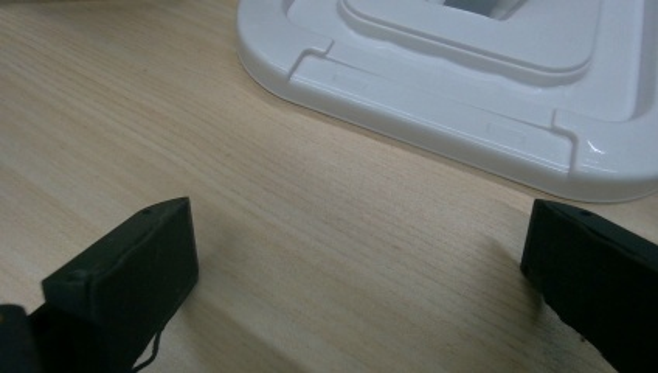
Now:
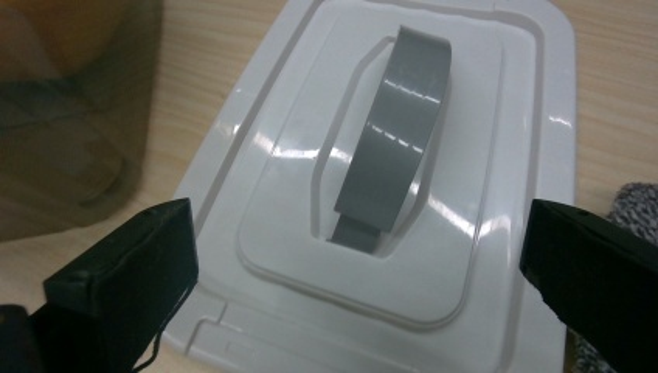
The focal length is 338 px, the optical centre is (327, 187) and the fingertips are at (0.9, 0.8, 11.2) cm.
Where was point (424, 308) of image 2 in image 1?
[553, 57]
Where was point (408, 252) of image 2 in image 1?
[529, 17]
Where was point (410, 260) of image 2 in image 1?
[532, 23]
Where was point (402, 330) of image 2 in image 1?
[525, 84]
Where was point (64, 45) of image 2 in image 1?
out of view
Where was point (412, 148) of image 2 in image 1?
out of view
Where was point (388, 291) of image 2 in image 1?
[511, 43]
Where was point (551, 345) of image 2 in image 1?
out of view
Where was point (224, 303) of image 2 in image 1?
[331, 40]
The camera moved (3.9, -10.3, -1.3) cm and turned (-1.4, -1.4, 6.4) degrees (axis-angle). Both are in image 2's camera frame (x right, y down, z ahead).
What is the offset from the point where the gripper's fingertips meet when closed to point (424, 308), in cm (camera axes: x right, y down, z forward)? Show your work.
In image 1: (553, 57)
Lens distortion: small
With the camera's turn undone = (553, 57) rotated by (1.4, 1.4, -6.4) degrees = (551, 20)
Disparity in y = 20 − 308 = -288 px
Pixels from centre = 20 − 187 = -167 px
Depth = (focal length × move down − pixels from centre × move ahead) / disparity = (338 × (-10.3) − (-167) × (-1.3)) / (-288) = (-3481.4 − 217.1) / (-288) = -3698.5 / (-288) = 12.8 cm
Right of the camera = (x − centre x) × depth / focal length = (424 − 327) × 12.8 / 338 = 3.7 cm
Down from the camera = (y − centre y) × depth / focal length = (308 − 187) × 12.8 / 338 = 4.6 cm
Offset = (right, down, depth) − fingertips = (3.7, 4.6, 12.8) − (0.9, 0.8, 11.2) = (2.8, 3.8, 1.6) cm
Would the fingertips close on that exact spot? no
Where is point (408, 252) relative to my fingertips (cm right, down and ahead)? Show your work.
In image 1: (529, 17)
Lens distortion: small
With the camera's turn undone = (529, 17) rotated by (1.4, 1.4, -6.4) degrees = (522, -19)
Disparity in y = -19 − 252 = -271 px
Pixels from centre = -19 − 187 = -206 px
Depth = (focal length × move down − pixels from centre × move ahead) / disparity = (338 × (-10.3) − (-206) × (-1.3)) / (-271) = (-3481.4 − 267.8) / (-271) = -3749.2 / (-271) = 13.8 cm
Right of the camera = (x − centre x) × depth / focal length = (408 − 327) × 13.8 / 338 = 3.3 cm
Down from the camera = (y − centre y) × depth / focal length = (252 − 187) × 13.8 / 338 = 2.7 cm
Offset = (right, down, depth) − fingertips = (3.3, 2.7, 13.8) − (0.9, 0.8, 11.2) = (2.4, 1.9, 2.6) cm
Would the fingertips close on that exact spot? no
